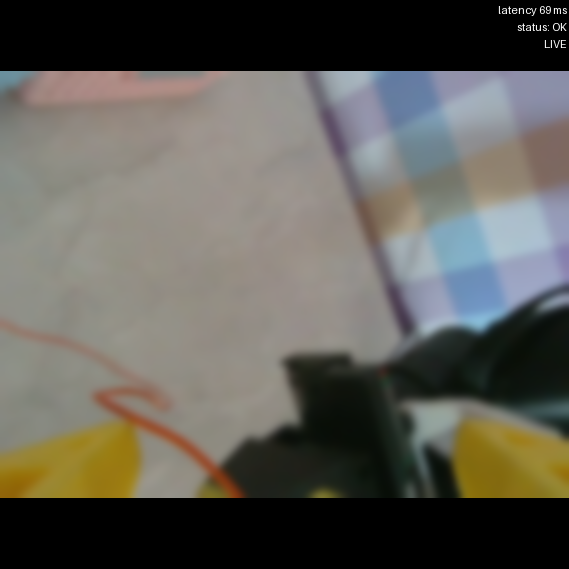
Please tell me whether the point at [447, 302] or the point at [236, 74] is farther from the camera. My answer is the point at [447, 302].
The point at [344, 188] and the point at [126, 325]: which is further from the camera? The point at [344, 188] is farther.
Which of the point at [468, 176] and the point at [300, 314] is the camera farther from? That would be the point at [468, 176].
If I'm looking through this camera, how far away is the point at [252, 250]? About 0.480 m from the camera.
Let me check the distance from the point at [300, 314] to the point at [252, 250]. Roughly 0.106 m in a straight line.
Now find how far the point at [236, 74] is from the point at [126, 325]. It comes to 0.366 m.
